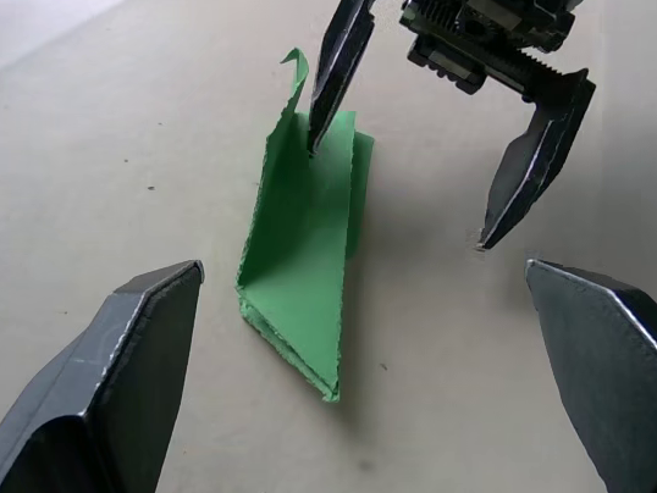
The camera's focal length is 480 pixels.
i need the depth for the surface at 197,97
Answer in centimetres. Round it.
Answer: It's about 24 cm away.
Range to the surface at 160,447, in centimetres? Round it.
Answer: 8 cm from the camera.
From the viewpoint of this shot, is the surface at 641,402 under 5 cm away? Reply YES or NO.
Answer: NO
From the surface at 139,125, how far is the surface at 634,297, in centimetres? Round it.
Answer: My estimate is 22 cm.
